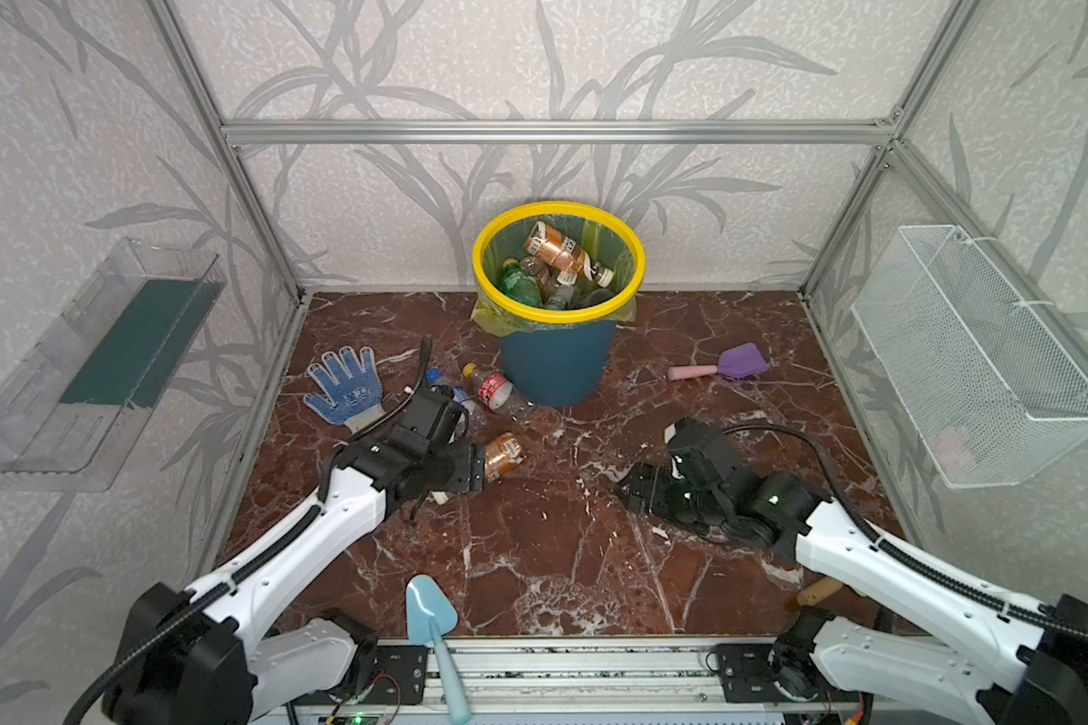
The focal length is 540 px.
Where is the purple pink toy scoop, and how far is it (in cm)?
(740, 362), 110.3 cm
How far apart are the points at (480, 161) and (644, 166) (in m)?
0.321
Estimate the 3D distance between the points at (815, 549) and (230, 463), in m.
0.976
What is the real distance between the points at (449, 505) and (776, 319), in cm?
80.3
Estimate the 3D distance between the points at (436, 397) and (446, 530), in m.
0.345
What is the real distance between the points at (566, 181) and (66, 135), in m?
0.769
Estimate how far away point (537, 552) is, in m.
0.865
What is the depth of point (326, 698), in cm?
72.6
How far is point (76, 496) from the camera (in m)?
0.686
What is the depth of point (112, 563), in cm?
74.2
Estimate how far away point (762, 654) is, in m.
0.763
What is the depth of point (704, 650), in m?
0.782
